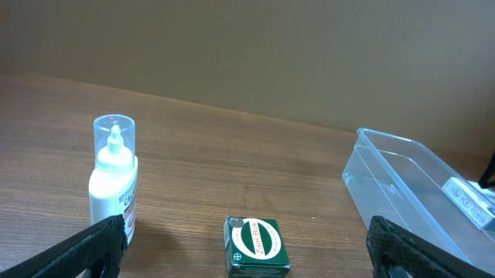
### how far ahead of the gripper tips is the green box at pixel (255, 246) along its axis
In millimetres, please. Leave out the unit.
115

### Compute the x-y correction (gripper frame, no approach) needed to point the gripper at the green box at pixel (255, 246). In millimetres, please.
right by 8; down by 143

